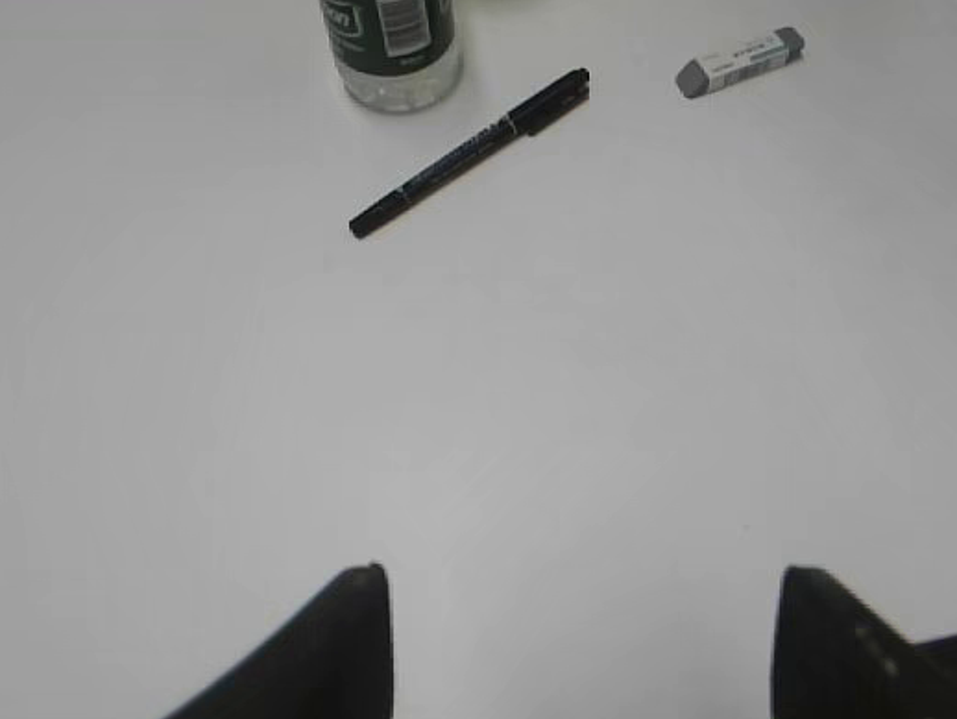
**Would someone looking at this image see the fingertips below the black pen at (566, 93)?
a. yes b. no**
a.

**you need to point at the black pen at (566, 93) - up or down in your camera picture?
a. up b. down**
a.

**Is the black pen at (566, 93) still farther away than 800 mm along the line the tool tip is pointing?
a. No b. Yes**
a.

